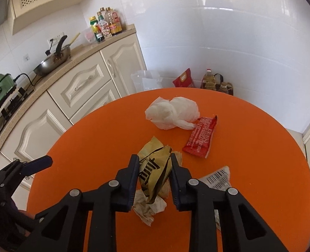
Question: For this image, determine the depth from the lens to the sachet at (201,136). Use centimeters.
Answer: about 17.3 cm

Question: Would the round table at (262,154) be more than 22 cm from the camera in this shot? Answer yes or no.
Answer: no

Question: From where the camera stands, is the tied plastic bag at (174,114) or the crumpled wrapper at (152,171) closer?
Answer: the crumpled wrapper

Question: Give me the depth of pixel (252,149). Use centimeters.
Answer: about 14.7 cm

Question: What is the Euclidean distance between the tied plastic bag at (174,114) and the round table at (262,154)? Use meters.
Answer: about 0.143 m

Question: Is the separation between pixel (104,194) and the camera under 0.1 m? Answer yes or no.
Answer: yes

